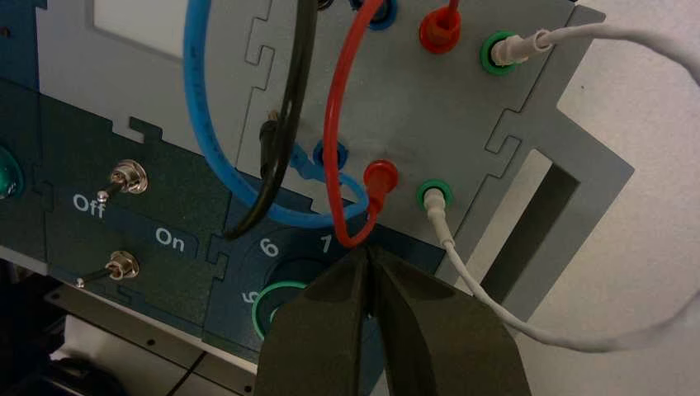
[INFO] camera-nearest of point (664,164) and point (457,363): Point (457,363)
[INFO] true distance point (664,164) to point (224,285): 256 millimeters
[INFO] farther object (point (224,285) | point (616,303)): Point (616,303)
[INFO] point (65,229) distance to camera: 187 millimeters
[INFO] foreground pick, point (489,361) vs point (371,341): Point (489,361)
[INFO] point (371,341)–point (457,363) distance: 113 millimeters
